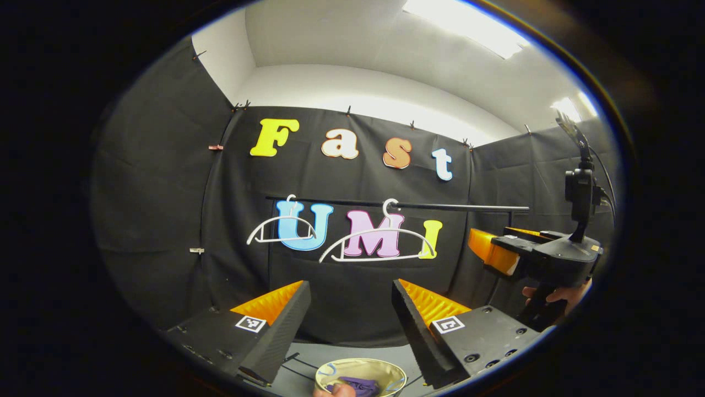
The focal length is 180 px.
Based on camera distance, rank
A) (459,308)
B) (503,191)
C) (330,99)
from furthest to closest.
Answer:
1. (330,99)
2. (503,191)
3. (459,308)

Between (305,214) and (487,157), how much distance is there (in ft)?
4.673

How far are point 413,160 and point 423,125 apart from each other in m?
0.463

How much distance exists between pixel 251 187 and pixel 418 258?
114.7cm

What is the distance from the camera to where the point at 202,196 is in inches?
29.83

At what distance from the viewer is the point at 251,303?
3.49 inches

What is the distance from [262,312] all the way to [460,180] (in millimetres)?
1453

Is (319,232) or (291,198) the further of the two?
(319,232)

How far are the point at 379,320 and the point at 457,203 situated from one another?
111.0 cm

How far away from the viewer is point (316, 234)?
0.958 m

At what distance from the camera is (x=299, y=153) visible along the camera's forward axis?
970 mm

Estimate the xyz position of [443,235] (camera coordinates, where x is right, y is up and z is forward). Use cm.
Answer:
(63.3, -28.4, 110.2)

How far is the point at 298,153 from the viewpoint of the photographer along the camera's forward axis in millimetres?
970

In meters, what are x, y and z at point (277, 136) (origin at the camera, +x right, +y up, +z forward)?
(-0.461, 0.442, 0.949)

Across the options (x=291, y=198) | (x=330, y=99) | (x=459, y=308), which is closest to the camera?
(x=459, y=308)

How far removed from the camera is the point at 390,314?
0.942 meters

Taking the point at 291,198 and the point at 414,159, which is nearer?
the point at 291,198

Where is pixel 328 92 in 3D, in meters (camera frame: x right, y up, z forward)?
(-0.233, 1.167, 1.384)

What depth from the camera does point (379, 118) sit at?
3.628ft

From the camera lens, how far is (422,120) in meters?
1.399

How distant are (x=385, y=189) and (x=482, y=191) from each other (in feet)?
2.485

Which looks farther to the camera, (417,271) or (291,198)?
(417,271)

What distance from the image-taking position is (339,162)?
3.335 ft
